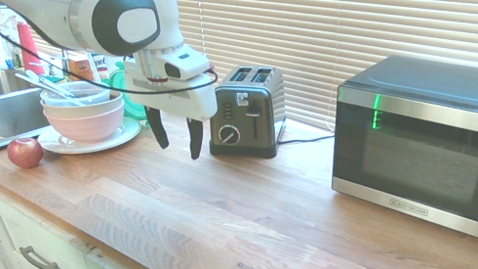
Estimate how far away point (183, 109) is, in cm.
70.0
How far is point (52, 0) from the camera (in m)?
0.556
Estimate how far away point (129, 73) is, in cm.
72.6
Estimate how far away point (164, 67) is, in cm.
64.6
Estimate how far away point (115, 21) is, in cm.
53.2
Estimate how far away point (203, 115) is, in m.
0.684
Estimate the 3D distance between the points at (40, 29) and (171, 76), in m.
0.194
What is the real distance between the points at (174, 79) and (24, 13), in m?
0.219
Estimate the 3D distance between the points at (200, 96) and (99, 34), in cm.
17.6
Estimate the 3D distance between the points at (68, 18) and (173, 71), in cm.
16.0
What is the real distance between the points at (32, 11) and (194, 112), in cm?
26.7
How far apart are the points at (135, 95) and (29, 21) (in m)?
0.210
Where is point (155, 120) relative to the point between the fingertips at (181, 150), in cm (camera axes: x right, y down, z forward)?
-4.5, -5.7, -2.3
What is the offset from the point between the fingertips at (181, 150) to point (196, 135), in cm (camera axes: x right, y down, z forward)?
4.4, -2.5, -5.7
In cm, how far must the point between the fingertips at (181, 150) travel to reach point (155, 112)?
9.0
